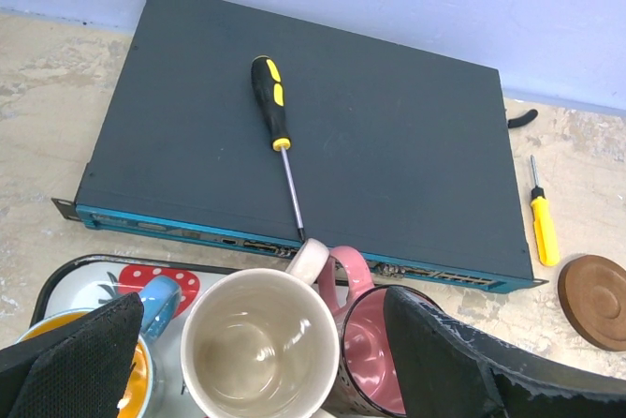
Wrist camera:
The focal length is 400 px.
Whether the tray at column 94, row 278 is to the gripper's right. no
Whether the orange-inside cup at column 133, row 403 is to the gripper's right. no
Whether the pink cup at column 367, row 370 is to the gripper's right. yes
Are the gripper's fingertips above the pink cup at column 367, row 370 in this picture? yes
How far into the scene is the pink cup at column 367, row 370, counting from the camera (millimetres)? 370 millimeters
